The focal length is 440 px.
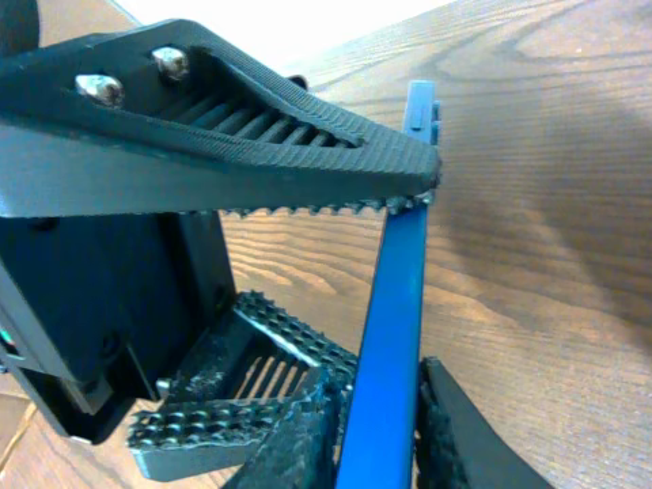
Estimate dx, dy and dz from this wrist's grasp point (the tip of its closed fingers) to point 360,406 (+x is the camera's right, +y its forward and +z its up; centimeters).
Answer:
(-0.2, -2.4, 0.8)

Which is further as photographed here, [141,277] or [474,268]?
[474,268]

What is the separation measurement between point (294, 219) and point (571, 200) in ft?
0.915

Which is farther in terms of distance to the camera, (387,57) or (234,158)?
(387,57)

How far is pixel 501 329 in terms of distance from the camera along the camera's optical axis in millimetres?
267

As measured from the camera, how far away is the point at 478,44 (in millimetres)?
413

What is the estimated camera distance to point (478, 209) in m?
0.322

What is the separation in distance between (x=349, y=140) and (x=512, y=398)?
0.219 m

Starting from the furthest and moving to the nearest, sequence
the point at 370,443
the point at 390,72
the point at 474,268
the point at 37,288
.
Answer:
the point at 390,72 → the point at 474,268 → the point at 37,288 → the point at 370,443

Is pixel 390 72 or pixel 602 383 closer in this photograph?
pixel 602 383

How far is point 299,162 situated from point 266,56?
0.680 m

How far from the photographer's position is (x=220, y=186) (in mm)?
70

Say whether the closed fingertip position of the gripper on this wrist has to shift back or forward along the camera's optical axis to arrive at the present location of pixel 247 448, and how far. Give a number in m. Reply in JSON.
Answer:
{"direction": "forward", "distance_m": 0.030}

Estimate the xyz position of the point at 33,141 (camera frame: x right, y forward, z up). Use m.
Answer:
(-0.041, 0.065, 0.014)

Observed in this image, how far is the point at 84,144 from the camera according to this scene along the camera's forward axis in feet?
0.213

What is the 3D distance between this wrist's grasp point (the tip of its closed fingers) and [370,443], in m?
0.029

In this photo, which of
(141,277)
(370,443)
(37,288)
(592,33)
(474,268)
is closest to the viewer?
(370,443)

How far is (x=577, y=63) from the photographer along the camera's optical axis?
0.324 m

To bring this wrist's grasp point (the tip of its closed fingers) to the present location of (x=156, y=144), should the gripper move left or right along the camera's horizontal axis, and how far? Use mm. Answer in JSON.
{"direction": "left", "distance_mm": 32}

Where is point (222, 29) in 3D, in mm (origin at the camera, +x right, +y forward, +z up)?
(-154, 673, 324)

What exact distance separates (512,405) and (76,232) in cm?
23.5

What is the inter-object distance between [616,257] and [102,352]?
10.14 inches

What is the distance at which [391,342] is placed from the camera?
0.260ft

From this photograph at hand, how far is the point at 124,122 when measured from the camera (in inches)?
2.76

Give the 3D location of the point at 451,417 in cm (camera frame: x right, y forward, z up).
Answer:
(2.0, 6.9, -2.8)

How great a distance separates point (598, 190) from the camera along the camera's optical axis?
0.873ft
